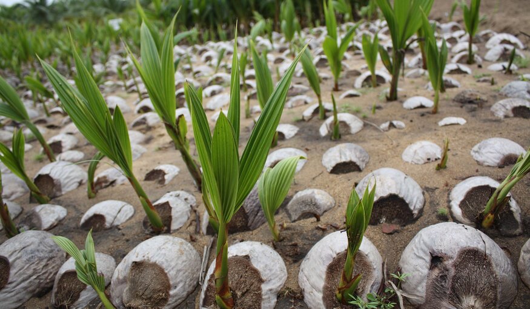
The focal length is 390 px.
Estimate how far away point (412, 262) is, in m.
1.03
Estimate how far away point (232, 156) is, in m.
0.83
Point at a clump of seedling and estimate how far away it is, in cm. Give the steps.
Pixel: (100, 125)
Edge pixels: (44, 62), (162, 229)
Span in the image = √((162 - 44)² + (229 - 62)²) = 204 px
True span ≈ 62.0 cm
Distance = focal length × true span / span in the image = 390 × 62.0 / 204 = 118.5 cm
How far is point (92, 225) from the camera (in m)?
1.47
